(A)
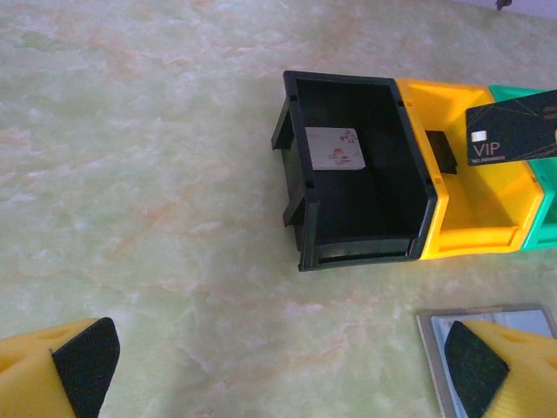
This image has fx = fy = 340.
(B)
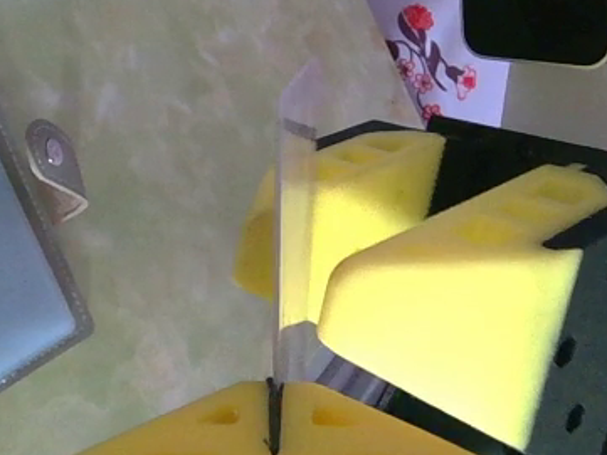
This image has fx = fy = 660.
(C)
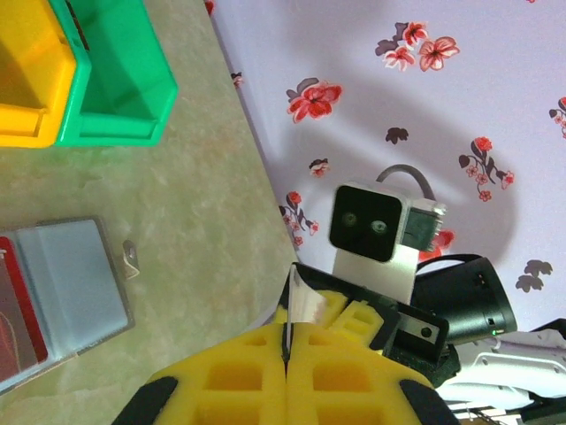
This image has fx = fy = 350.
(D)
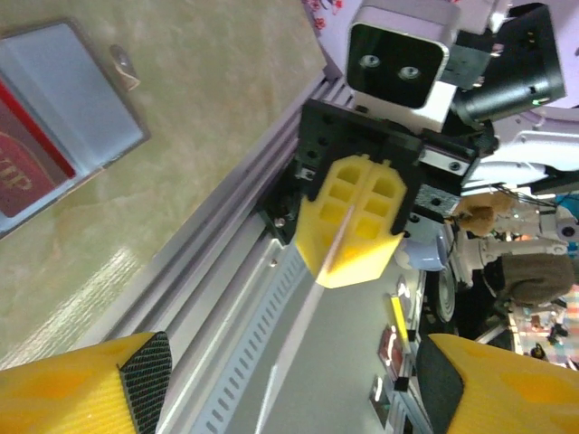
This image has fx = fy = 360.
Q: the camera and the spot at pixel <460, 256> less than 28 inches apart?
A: no
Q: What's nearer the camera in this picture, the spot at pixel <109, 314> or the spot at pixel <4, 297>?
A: spot at pixel <4, 297>
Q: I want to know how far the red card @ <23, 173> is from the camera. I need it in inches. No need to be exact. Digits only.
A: 9
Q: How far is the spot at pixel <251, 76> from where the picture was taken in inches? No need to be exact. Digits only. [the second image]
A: 15
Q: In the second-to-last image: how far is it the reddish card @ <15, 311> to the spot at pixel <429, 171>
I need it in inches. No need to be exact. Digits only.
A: 26
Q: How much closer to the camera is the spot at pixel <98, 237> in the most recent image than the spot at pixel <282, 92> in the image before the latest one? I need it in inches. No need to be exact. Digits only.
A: 19
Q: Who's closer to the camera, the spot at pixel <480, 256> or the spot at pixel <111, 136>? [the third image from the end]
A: spot at pixel <480, 256>
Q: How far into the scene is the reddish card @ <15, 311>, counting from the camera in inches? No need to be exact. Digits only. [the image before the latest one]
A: 9
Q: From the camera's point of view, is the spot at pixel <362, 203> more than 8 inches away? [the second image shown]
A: no
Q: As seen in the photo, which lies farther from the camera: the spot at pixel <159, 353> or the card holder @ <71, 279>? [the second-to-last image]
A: spot at pixel <159, 353>
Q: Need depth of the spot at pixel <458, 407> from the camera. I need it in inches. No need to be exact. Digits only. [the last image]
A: 3
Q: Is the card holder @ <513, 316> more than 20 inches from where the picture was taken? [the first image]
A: no
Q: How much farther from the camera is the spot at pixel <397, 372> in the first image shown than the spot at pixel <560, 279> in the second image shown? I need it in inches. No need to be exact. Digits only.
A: 8
